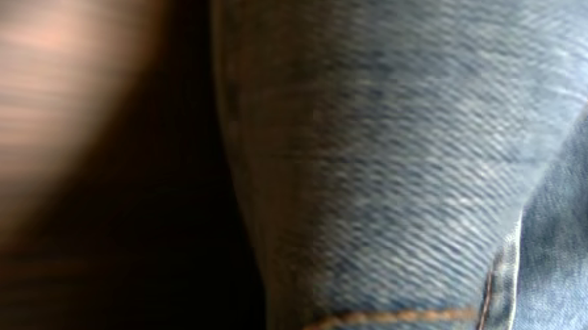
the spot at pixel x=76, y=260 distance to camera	0.072 m
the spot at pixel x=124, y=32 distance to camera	0.064 m
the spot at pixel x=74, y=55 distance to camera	0.062 m
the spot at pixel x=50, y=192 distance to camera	0.066 m
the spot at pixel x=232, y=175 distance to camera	0.084 m
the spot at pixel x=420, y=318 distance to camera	0.063 m
